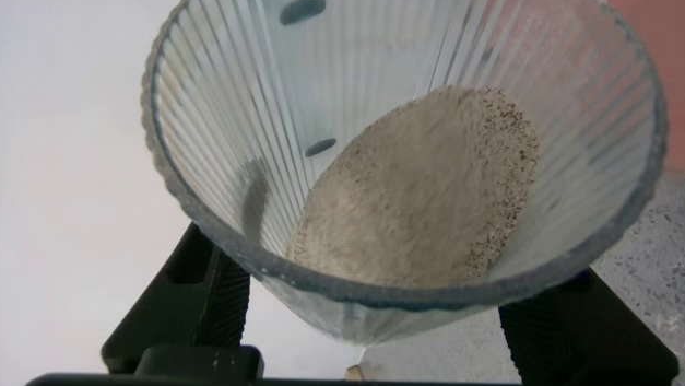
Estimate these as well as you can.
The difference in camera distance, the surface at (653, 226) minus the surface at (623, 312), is 11 centimeters.
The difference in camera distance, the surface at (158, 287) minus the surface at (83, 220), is -28 centimeters.
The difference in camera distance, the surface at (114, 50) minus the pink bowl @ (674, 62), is 12 centimeters.
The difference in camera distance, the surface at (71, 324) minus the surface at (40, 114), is 12 centimeters.
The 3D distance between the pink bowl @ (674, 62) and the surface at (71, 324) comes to 58 centimeters.
